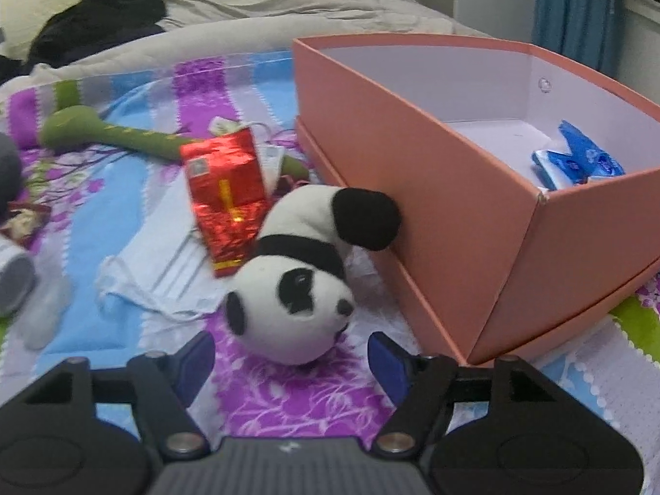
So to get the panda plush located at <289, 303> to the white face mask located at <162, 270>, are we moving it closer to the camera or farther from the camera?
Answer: Farther.
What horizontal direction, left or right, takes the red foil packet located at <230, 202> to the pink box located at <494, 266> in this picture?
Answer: Right.
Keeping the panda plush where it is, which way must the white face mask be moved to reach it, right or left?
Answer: Right.
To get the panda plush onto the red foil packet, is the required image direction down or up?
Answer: Up.
